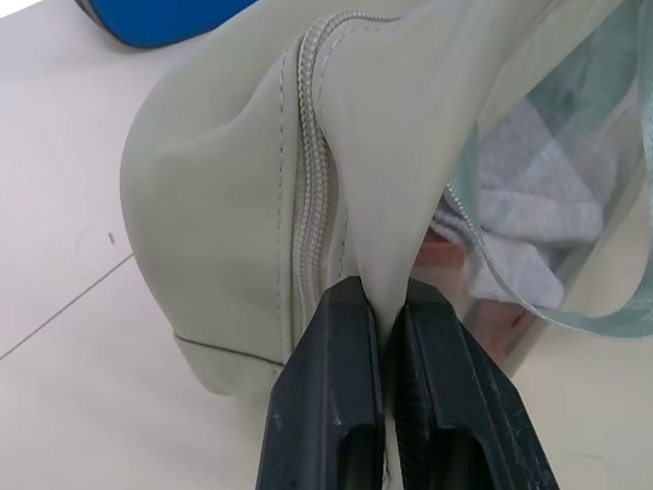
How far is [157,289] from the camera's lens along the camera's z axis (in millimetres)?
126

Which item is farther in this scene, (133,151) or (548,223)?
(548,223)

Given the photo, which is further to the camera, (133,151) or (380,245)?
(133,151)

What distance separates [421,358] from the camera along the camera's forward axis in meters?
0.067

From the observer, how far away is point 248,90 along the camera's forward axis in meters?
0.110

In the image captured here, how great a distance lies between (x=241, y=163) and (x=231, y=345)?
0.056 meters

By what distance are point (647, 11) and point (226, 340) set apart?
0.193 m

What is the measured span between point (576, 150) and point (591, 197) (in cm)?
2.3

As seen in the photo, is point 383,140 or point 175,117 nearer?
point 383,140

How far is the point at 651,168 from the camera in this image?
190 mm

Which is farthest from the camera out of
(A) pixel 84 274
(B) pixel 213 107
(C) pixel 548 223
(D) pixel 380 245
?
(A) pixel 84 274

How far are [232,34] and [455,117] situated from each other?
0.218 feet

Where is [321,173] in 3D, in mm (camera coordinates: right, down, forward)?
(-1, -14, 95)

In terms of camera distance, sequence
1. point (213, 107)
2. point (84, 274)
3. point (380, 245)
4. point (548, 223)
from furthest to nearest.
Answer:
point (84, 274)
point (548, 223)
point (213, 107)
point (380, 245)

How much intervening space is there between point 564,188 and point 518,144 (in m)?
0.029

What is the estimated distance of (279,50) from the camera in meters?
0.113

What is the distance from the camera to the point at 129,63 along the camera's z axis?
1.347 ft

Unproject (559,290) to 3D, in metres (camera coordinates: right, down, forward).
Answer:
(0.099, 0.020, 0.199)

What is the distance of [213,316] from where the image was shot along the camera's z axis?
0.414ft

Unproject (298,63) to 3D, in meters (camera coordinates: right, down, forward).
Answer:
(-0.005, -0.035, 0.092)

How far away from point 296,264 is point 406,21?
5.4cm

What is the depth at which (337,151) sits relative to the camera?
8.8 centimetres

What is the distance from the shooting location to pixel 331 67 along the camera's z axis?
90 millimetres
